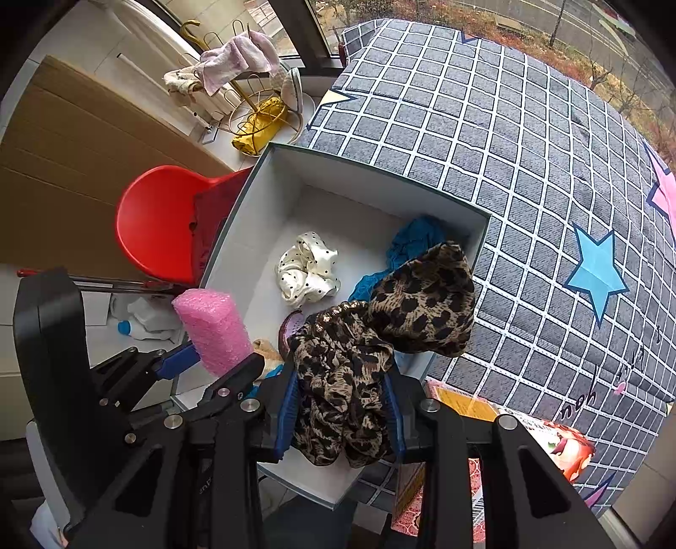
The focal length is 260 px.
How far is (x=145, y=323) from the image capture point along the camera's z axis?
0.826 meters

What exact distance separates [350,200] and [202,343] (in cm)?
21.4

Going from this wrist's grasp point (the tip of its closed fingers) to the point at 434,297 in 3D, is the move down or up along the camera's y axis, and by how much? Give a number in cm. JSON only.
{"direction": "up", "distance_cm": 3.3}

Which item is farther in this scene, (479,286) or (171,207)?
(171,207)

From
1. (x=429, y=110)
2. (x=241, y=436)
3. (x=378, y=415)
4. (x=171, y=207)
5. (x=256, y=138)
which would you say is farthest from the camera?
(x=256, y=138)

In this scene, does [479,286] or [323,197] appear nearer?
[479,286]

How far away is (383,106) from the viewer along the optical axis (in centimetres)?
28.2

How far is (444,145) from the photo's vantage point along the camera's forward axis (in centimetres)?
26.2

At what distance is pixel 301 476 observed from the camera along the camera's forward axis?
7.93 inches

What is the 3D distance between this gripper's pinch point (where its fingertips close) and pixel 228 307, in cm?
7.4

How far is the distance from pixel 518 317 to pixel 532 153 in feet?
0.690

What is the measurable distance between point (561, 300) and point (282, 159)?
34.1 cm

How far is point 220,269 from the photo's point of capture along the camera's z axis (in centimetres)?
22.9

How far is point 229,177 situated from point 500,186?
25.36 inches

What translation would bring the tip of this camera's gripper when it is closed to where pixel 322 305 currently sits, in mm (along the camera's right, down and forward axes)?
(-20, -18, 154)

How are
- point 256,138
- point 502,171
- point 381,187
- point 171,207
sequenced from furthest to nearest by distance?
point 256,138, point 171,207, point 502,171, point 381,187

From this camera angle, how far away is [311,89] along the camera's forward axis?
34.46 inches

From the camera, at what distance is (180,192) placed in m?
0.572

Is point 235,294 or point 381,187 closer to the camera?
point 381,187

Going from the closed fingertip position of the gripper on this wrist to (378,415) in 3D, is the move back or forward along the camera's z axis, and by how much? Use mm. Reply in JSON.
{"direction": "back", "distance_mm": 35}

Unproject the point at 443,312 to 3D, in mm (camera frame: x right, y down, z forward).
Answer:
(40, 9, 95)

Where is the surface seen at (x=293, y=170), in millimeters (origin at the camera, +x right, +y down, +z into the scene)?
(-50, -126, 255)

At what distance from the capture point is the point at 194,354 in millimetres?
167

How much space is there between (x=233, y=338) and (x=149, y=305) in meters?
1.000

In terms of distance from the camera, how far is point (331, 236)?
28.7cm

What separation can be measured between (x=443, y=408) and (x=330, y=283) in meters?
0.175

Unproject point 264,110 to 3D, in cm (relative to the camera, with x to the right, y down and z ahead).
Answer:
(-30.4, -71.4, 82.9)
